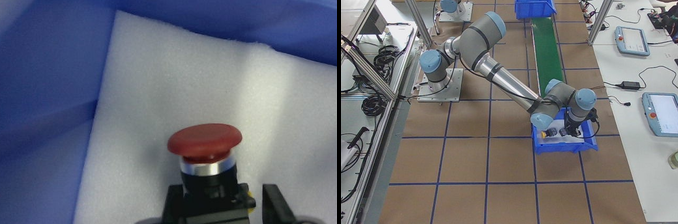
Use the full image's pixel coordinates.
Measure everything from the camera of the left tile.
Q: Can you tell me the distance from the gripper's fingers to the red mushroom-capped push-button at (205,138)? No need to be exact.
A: 0.04 m.
